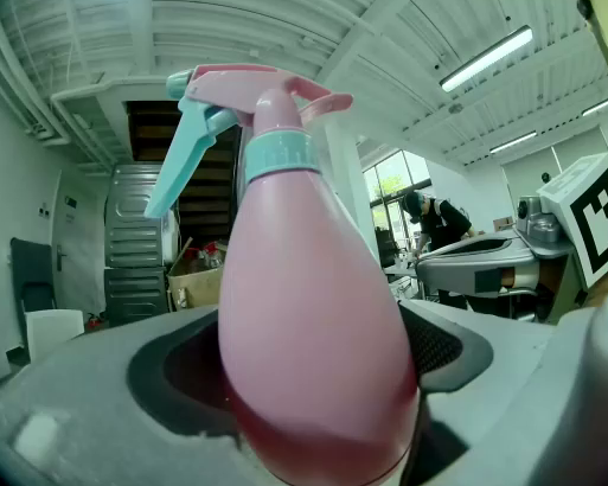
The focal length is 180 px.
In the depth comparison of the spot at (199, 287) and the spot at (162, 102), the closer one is the spot at (199, 287).
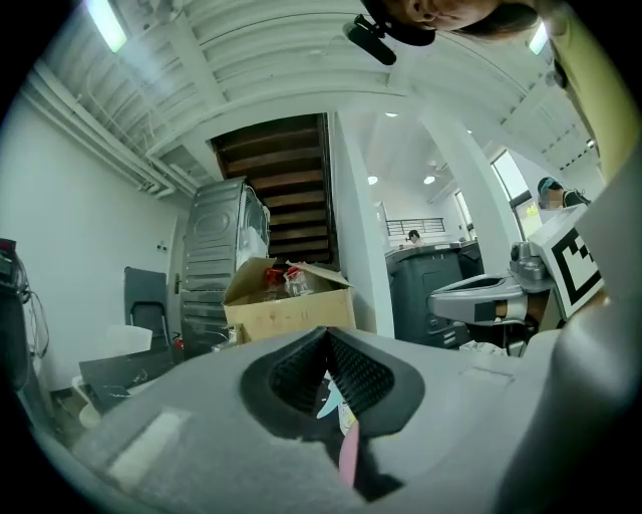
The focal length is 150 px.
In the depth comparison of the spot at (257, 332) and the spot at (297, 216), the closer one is the spot at (257, 332).
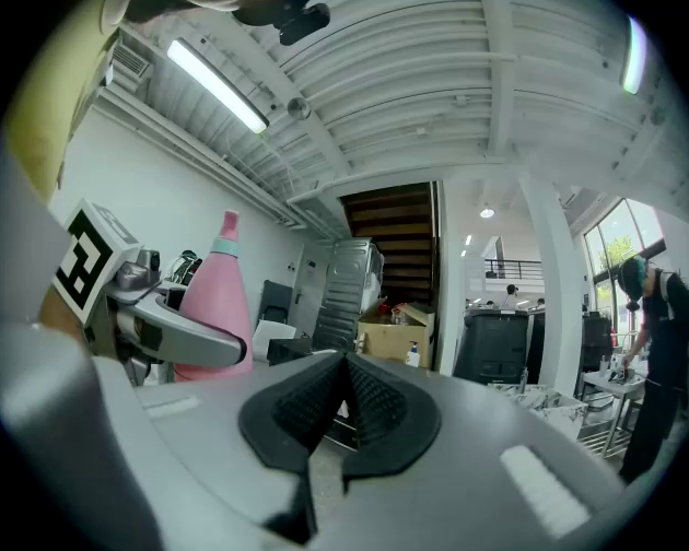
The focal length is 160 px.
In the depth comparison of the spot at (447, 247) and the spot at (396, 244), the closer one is the spot at (447, 247).
